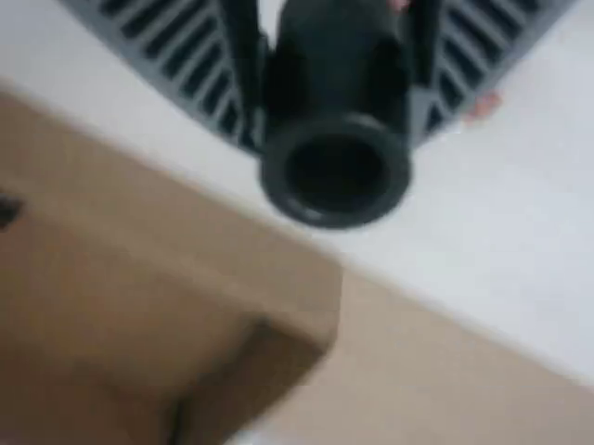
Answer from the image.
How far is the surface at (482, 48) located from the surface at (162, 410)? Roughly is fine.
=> ~31 cm
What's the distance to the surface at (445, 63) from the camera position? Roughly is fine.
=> That's 8 cm.
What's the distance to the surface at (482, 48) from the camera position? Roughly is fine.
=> 7 cm or so.
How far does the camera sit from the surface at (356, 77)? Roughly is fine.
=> It's about 8 cm away.
